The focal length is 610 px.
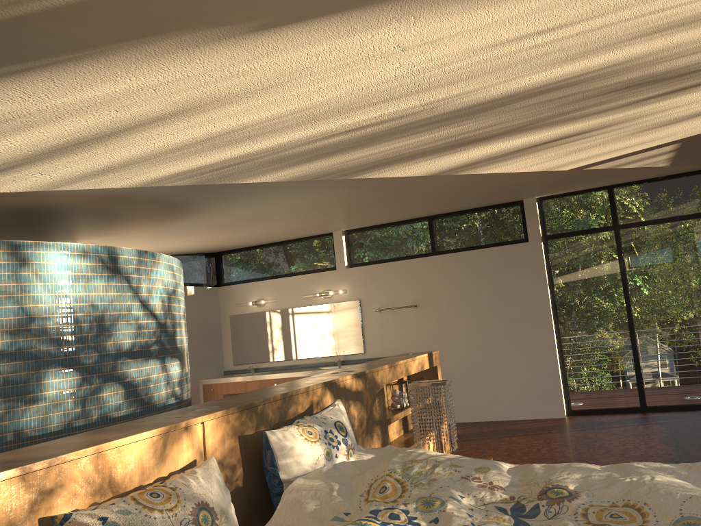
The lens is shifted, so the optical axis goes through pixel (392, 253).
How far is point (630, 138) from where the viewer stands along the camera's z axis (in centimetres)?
416

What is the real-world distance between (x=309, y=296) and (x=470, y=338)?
2139mm

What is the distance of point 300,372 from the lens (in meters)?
7.23

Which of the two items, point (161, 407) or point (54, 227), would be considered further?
point (54, 227)

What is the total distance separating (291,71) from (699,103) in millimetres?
2832

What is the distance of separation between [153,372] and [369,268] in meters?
4.67

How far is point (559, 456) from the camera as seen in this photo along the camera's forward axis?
4968 millimetres

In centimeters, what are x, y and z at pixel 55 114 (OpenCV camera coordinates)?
(-109, -45, 196)

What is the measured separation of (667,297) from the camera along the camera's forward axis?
6458mm

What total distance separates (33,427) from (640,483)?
2.32 meters

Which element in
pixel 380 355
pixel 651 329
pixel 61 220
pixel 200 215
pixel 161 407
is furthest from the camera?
pixel 380 355

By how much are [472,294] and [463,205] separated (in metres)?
1.17

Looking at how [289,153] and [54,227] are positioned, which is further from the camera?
[54,227]

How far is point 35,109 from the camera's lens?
1.90m

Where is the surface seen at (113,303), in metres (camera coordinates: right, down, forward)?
(-1.31, 0.23, 2.84)

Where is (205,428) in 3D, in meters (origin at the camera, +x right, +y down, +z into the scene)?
(-0.66, 0.61, 2.12)

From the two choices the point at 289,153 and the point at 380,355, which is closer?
the point at 289,153

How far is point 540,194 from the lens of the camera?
6653 millimetres

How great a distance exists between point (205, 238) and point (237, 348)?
8.79 feet

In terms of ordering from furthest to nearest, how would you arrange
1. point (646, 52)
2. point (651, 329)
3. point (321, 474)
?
point (651, 329)
point (646, 52)
point (321, 474)

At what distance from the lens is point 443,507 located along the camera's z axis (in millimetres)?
1931

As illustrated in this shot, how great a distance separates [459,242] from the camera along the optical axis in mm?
7290

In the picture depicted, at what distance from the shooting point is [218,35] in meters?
1.77
